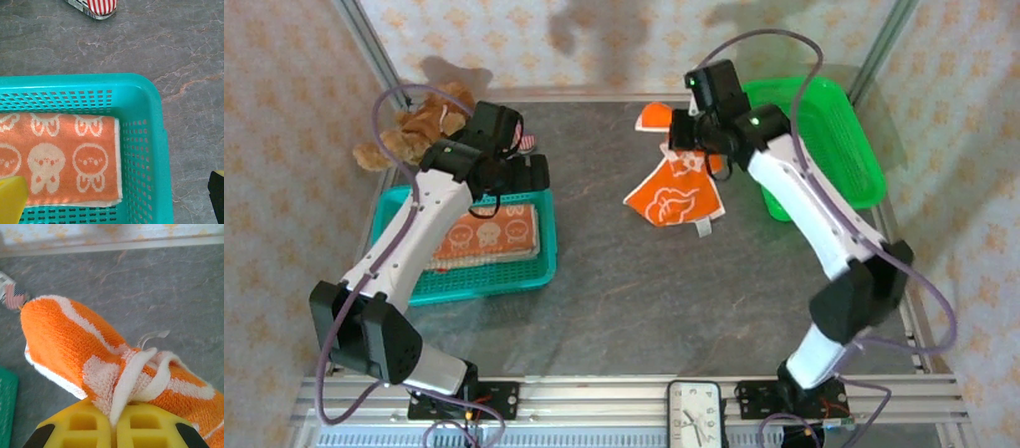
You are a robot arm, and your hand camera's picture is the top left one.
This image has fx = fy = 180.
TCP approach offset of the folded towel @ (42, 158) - 125 mm
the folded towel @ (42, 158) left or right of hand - left
